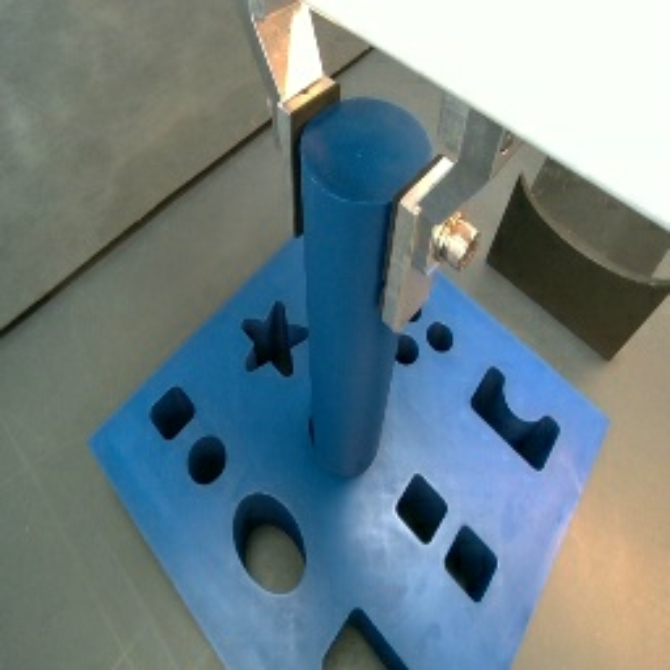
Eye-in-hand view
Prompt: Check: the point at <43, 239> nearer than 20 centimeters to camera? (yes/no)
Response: No

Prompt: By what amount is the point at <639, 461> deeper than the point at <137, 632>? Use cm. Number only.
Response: 5.7

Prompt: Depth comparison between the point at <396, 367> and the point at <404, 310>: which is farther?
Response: point at <396, 367>

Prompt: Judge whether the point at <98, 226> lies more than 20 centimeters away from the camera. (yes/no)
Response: Yes

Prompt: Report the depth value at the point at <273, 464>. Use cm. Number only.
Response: 23.4

